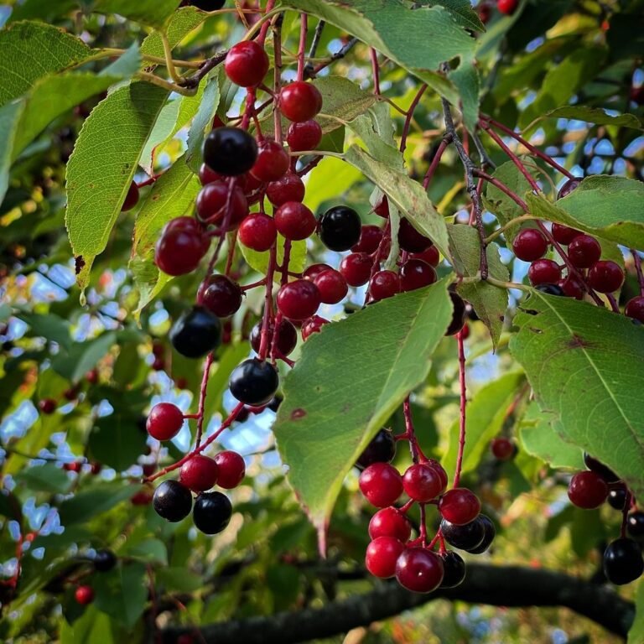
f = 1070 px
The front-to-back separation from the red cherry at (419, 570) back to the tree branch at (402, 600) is 29.9 centimetres.
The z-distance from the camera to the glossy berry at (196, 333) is 18.4 centimetres.
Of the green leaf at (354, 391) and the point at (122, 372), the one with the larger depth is the point at (122, 372).
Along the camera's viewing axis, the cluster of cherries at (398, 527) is 21.6 centimetres out.
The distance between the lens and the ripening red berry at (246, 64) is 19.8 centimetres.
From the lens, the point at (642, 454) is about 18.5 centimetres away.
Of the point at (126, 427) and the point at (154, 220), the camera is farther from the point at (126, 427).
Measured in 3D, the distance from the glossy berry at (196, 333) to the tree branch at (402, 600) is 34.7 centimetres.
